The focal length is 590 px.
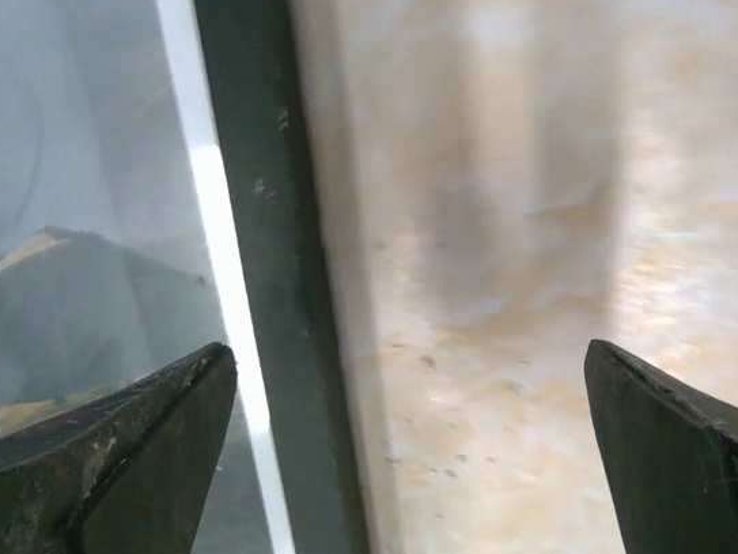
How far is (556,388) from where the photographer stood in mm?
182

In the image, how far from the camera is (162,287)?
0.20m

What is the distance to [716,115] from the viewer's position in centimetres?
14.8

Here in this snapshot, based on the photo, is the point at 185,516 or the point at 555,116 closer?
the point at 185,516

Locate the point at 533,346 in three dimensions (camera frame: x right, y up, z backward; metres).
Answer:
(0.052, -0.022, -0.180)

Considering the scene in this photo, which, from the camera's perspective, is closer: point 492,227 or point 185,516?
point 185,516

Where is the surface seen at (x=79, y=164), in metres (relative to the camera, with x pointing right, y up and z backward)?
(-0.092, 0.036, -0.196)

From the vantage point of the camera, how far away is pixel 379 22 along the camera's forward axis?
0.16 metres

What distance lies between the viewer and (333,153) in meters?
0.18

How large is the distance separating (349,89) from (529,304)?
0.271 feet

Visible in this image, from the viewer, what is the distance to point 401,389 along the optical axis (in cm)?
19.5

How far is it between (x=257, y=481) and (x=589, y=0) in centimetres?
18.2

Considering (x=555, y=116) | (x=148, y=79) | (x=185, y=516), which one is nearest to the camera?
(x=185, y=516)

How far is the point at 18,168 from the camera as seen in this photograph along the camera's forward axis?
20.2 cm

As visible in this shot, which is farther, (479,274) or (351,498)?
(351,498)

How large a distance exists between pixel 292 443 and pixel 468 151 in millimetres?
111

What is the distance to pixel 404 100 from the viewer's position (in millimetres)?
166

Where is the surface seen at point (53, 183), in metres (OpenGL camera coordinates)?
(-0.102, 0.031, -0.201)

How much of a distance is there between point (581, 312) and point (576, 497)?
67 mm

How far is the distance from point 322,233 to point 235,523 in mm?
111

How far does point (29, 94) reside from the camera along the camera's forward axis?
193 millimetres

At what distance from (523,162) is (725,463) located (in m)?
0.10

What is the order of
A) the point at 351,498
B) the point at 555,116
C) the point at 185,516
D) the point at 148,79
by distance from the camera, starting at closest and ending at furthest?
the point at 185,516 < the point at 555,116 < the point at 148,79 < the point at 351,498
